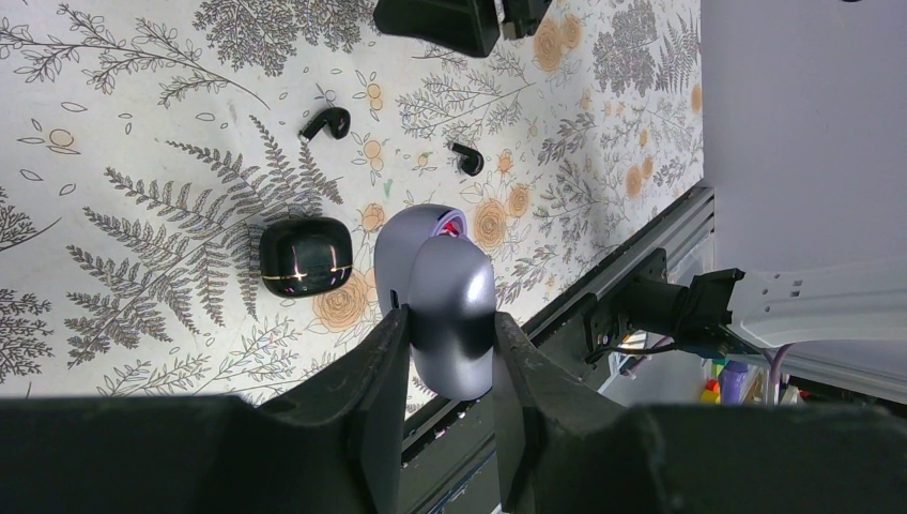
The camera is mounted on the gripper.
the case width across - 5.1 centimetres
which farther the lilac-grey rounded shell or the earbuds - the earbuds
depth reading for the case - 25.2 centimetres
